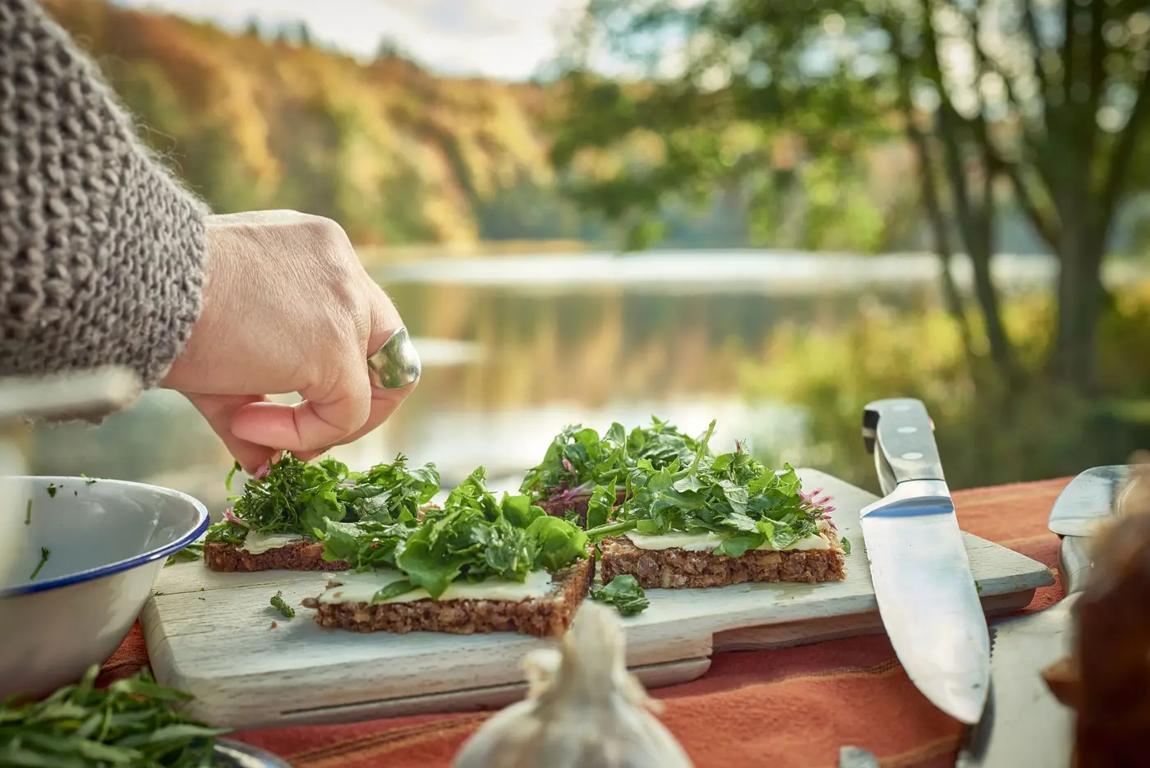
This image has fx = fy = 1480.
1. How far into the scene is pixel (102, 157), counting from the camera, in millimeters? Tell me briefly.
In camera coordinates, pixel (102, 157) has a depth of 632 millimetres.
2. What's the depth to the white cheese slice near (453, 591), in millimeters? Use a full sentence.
The white cheese slice near (453, 591) sits 708 millimetres from the camera.
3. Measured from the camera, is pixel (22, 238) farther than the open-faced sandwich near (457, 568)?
no
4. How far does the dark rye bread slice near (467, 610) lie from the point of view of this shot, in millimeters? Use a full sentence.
The estimated depth of the dark rye bread slice near (467, 610) from the camera is 706 millimetres.
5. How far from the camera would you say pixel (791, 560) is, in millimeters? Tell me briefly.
Measured from the camera, pixel (791, 560) is 773 millimetres away.
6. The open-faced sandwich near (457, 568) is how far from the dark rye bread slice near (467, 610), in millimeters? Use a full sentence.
Taking depth into account, the dark rye bread slice near (467, 610) and the open-faced sandwich near (457, 568) are 21 millimetres apart.
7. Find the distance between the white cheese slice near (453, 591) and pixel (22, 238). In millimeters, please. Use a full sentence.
distance from the white cheese slice near (453, 591) to pixel (22, 238) is roughly 253 millimetres
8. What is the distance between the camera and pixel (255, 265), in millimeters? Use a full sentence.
The estimated depth of pixel (255, 265) from the camera is 722 millimetres.
